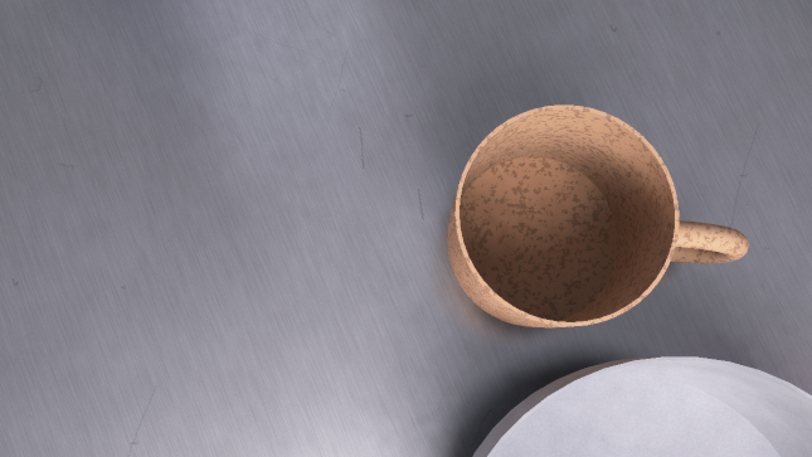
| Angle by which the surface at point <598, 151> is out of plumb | 1° |
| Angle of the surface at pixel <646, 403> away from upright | 90° |
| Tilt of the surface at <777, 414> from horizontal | 82° |
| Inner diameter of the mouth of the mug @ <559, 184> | 7.6 centimeters |
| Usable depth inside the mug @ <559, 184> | 8.0 centimeters |
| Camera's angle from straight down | 7° |
